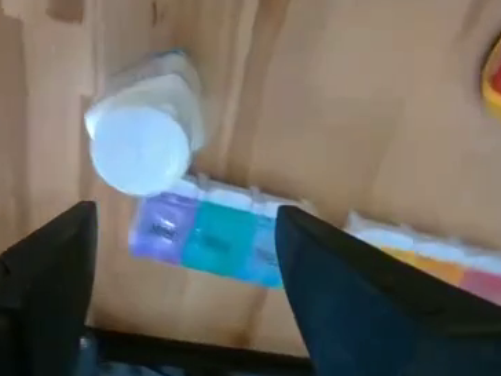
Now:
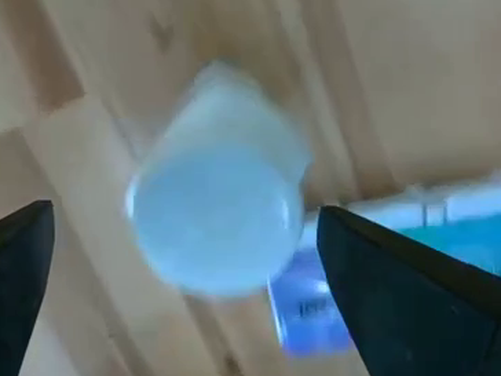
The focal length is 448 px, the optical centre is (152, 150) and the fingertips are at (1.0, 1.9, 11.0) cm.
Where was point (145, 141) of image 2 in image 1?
[107, 76]
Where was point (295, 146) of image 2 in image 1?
[201, 129]
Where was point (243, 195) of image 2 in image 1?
[162, 146]
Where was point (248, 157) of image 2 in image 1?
[175, 129]
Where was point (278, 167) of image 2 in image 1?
[187, 136]
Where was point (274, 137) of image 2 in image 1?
[194, 123]
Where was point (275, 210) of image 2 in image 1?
[170, 161]
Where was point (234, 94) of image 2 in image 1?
[184, 87]
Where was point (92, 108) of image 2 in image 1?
[82, 36]
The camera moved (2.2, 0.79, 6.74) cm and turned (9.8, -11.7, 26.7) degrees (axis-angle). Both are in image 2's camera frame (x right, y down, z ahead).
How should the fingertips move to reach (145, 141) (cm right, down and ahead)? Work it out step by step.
Same point in image 1: (107, 76)
Lens distortion: small
Without the rotation = (107, 76) rotated by (-9.8, 11.7, -26.7) degrees = (185, 158)
Shift in x = 185 − 145 = 40 px
Pixels from centre = 185 − 152 = 33 px
Depth = (focal length × move right − pixels from centre × move ahead) ÷ shift = (448 × 2.2 − 33 × 6.74) ÷ 40 = (985.6 − 222.42) ÷ 40 = 763.18 ÷ 40 = 19.1 cm
Right of the camera = (x − centre x) × depth ÷ focal length = (145 − 152) × 19.1 ÷ 448 = -0.3 cm
Down from the camera = (y − centre y) × depth ÷ focal length = (141 − 150) × 19.1 ÷ 448 = -0.4 cm
From the fingertips = (right, down, depth) − fingertips = (-0.3, -0.4, 19.1) − (1.0, 1.9, 11.0) = (-1.3, -2.3, 8.1) cm
If I closed now, would that point be between the fingertips? no
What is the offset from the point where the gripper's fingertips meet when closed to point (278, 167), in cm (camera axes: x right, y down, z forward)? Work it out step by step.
Same point in image 1: (187, 136)
Lens distortion: small
Without the rotation = (187, 136) rotated by (-9.8, 11.7, -26.7) degrees = (287, 175)
Shift in x = 287 − 278 = 9 px, too small to triangulate
Estimated depth ≈ 10.2 cm
Right of the camera = (x − centre x) × depth ÷ focal length = (278 − 152) × 10.2 ÷ 448 = 2.9 cm
Down from the camera = (y − centre y) × depth ÷ focal length = (167 − 150) × 10.2 ÷ 448 = 0.4 cm
From the fingertips = (right, down, depth) − fingertips = (2.9, 0.4, 10.2) − (1.0, 1.9, 11.0) = (1.9, -1.5, -0.8) cm
If I closed now, would that point be between the fingertips? maybe
